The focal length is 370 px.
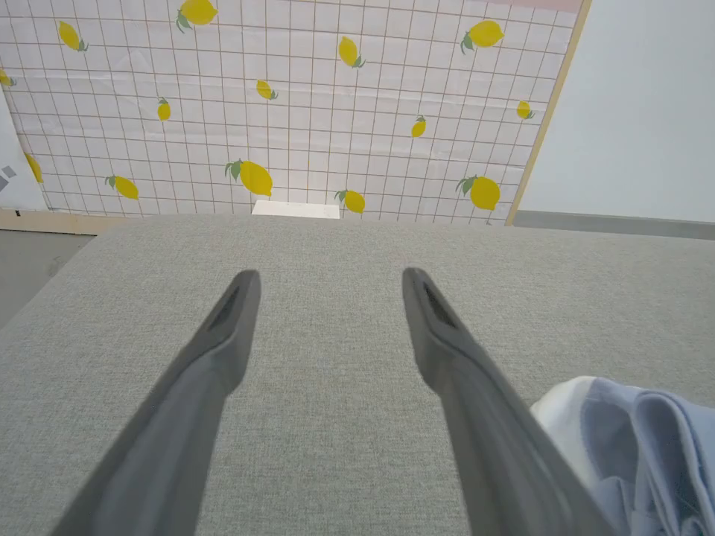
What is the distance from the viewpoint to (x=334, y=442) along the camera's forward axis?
0.660ft

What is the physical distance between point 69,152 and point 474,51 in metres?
0.921

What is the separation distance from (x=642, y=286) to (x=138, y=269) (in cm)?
47.2

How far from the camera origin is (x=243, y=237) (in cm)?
36.4

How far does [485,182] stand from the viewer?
0.905 m

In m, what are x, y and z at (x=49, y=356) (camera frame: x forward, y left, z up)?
(0.227, 0.210, -0.061)

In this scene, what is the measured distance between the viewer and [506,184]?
911 mm

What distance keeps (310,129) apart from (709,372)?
734mm

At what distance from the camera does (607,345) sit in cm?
29.3

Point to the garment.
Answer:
(675,447)

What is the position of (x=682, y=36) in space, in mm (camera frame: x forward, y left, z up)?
(922, -799, 569)

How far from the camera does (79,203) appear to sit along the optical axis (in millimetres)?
841

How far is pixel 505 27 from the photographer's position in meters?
0.721

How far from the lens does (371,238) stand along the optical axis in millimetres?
389

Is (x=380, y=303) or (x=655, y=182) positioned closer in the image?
(x=380, y=303)

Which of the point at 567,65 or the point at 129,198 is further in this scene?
the point at 129,198

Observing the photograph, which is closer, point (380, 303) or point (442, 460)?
point (442, 460)

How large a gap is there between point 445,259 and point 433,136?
55.1 centimetres
